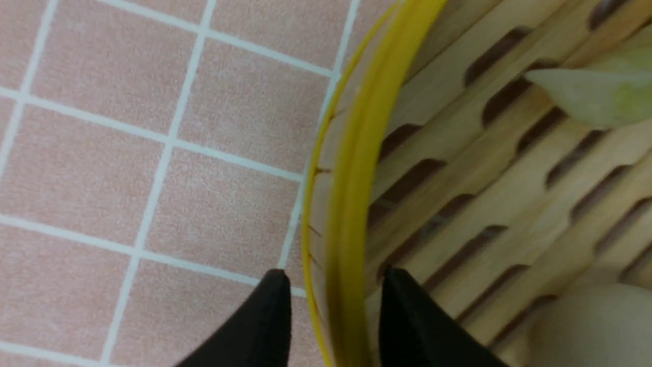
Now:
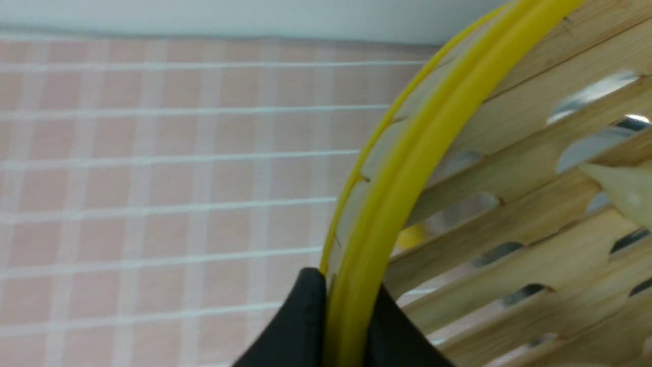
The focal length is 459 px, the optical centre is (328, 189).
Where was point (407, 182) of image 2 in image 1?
moved
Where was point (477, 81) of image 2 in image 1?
moved
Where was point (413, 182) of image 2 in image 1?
moved
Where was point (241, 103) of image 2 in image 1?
out of view
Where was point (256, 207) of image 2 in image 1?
out of view
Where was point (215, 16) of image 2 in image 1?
out of view
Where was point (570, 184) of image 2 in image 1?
moved
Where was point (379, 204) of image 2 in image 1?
moved
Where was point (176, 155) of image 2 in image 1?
out of view
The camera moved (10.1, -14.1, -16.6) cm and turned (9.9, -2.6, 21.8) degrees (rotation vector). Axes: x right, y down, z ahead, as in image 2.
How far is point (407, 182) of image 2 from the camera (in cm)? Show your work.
Match in image 1: it moved, so can't triangulate
Depth ≈ 8.4 cm
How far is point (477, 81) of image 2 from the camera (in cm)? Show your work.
Match in image 1: it moved, so can't triangulate
Depth ≈ 8.3 cm
